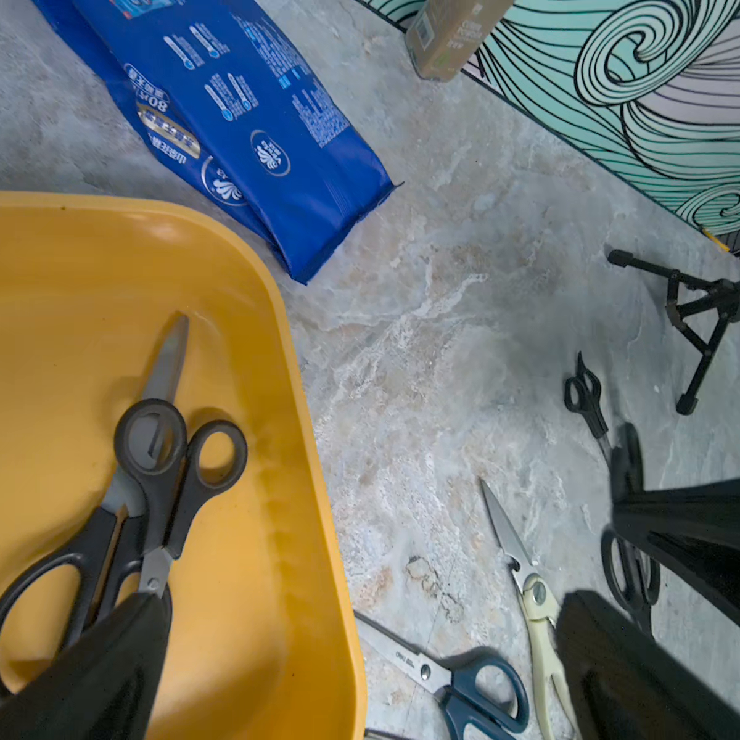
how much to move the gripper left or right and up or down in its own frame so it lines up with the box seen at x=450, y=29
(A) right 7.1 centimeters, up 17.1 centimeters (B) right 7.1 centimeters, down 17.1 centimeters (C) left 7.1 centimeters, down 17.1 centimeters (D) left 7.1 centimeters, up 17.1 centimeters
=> A
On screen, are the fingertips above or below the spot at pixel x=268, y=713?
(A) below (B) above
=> B
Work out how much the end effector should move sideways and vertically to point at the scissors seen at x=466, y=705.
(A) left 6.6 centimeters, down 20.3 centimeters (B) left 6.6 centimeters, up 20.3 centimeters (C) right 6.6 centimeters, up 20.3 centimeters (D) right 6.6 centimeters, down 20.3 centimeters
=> D
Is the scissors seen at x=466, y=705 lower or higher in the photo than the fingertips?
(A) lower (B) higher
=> A
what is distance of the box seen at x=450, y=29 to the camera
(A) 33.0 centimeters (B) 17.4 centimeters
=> A
